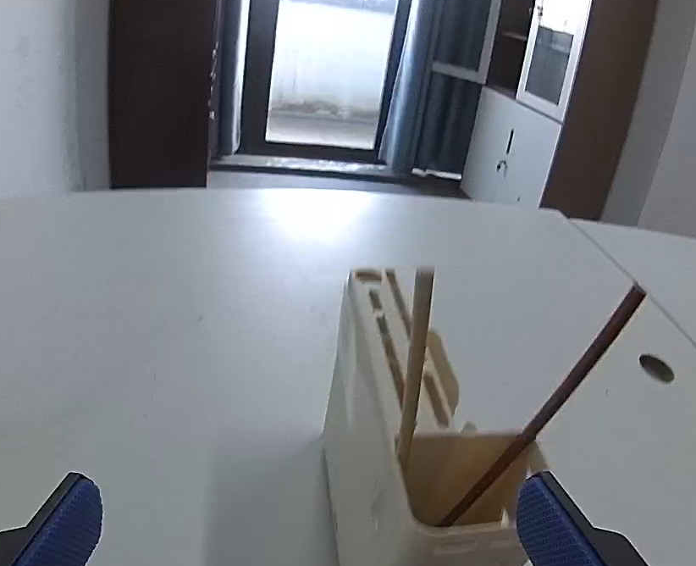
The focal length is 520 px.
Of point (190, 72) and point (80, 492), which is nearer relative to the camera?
point (80, 492)

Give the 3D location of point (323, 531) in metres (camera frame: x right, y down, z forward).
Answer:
(-0.015, 0.177, 0.340)

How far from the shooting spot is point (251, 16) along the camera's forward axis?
8.915 ft

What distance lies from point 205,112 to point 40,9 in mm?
964

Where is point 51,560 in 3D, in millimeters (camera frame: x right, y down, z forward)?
(-52, 48, 71)

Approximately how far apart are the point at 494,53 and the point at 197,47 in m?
1.616

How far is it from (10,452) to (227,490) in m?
0.186

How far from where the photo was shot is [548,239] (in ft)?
2.838

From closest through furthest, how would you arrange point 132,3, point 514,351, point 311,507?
point 311,507, point 514,351, point 132,3

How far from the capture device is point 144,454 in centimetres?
37.2

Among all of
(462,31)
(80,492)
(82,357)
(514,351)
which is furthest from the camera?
(462,31)

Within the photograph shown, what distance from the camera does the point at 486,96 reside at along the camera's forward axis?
2706 millimetres

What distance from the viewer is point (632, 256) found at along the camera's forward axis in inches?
34.81

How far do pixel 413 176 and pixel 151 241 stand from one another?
8.812 feet

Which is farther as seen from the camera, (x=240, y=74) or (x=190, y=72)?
(x=240, y=74)

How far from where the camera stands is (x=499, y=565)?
19.2cm

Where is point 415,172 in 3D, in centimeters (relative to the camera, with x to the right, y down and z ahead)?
(42.4, -69.4, 318.8)

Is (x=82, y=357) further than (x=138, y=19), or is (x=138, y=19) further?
(x=138, y=19)

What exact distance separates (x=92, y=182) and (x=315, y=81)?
1.730 meters

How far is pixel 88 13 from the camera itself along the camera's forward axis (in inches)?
57.56

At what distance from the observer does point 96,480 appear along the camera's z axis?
1.116ft

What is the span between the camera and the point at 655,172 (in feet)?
6.514

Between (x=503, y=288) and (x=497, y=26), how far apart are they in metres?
2.397
